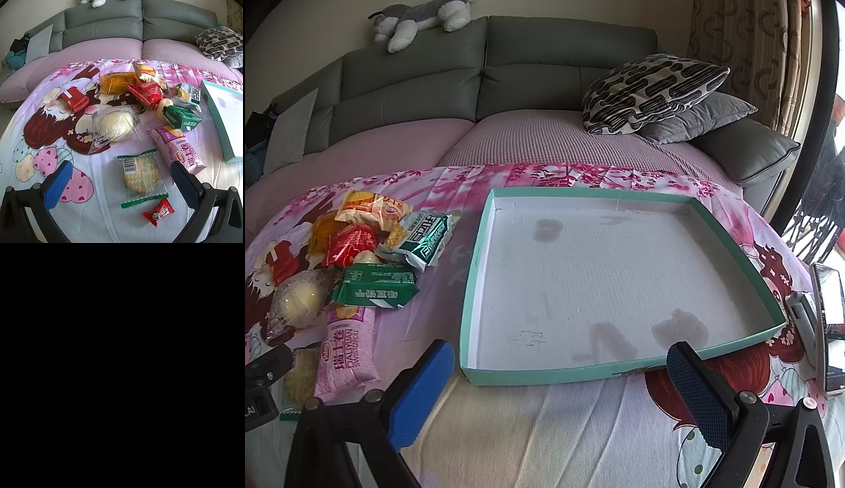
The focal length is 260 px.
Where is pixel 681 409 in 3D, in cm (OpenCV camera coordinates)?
(9.8, 11.7, 13.6)

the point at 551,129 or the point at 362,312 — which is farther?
the point at 551,129

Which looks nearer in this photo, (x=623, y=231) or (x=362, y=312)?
(x=362, y=312)

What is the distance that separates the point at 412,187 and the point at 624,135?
50.0cm

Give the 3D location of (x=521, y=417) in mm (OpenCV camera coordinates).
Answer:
(-17, 112, 139)

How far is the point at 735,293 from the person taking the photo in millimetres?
221

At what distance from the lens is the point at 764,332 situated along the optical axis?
0.156 metres

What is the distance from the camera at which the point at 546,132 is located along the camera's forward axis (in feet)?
1.932

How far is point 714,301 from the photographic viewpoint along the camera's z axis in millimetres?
214

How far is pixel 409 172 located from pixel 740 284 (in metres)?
0.555

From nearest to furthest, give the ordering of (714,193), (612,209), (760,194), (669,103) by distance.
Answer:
(612,209) < (714,193) < (669,103) < (760,194)

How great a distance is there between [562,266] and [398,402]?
0.665 ft

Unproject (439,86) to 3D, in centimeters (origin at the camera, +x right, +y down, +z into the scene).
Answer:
(-43.2, -64.9, 84.1)

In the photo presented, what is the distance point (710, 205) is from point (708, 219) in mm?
105

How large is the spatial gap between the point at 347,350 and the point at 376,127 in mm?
1074

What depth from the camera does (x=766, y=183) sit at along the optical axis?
1.741 ft

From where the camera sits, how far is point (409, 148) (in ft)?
1.915

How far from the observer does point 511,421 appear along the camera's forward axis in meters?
0.136

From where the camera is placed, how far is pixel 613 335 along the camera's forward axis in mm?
189

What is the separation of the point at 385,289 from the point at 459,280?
0.240 ft

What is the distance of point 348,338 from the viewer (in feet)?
0.461

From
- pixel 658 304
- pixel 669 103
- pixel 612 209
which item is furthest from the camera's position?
pixel 669 103

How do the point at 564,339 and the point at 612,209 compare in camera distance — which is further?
the point at 612,209
